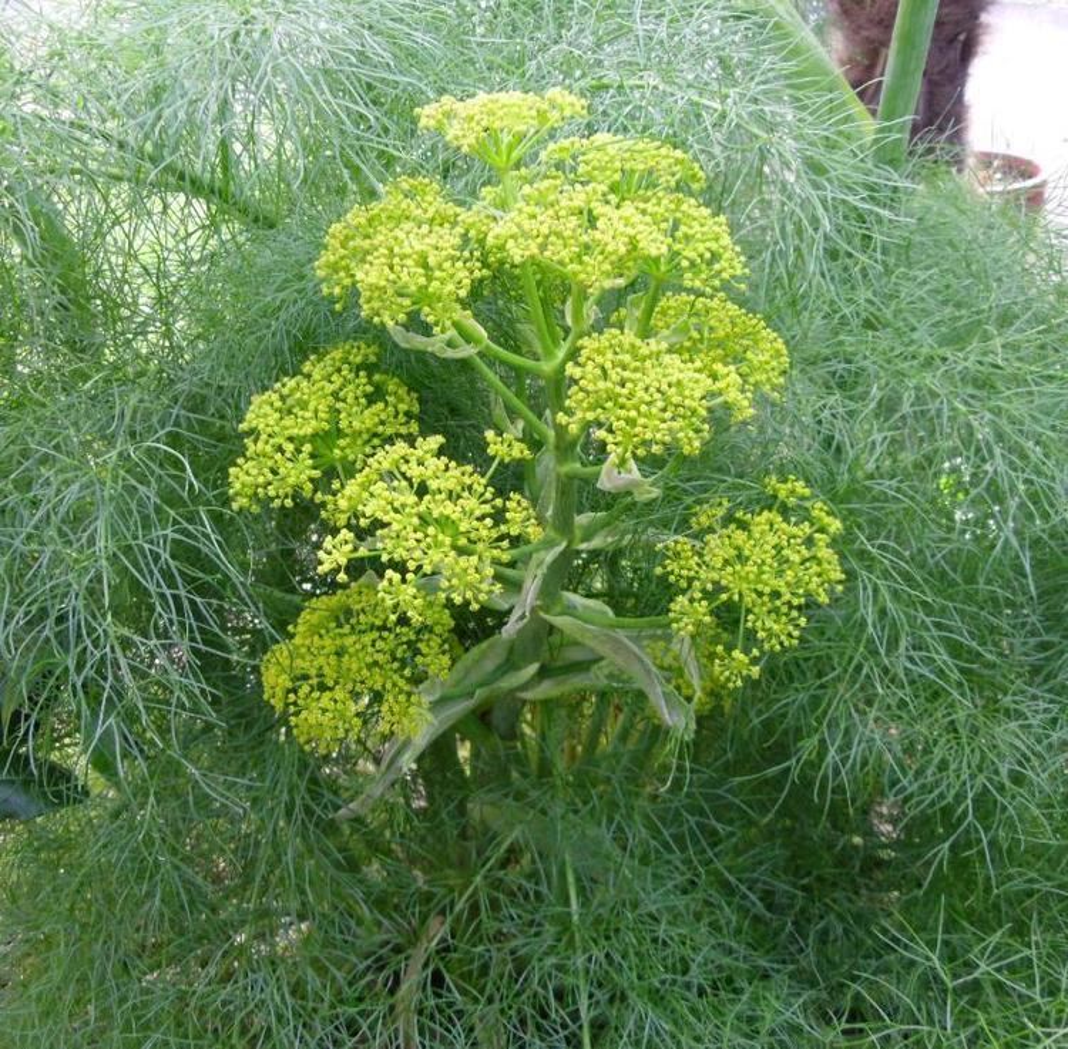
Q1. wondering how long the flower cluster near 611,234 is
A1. 0.16 m.

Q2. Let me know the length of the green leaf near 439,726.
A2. 0.18 m.

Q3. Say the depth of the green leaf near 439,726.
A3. 1.63 m.

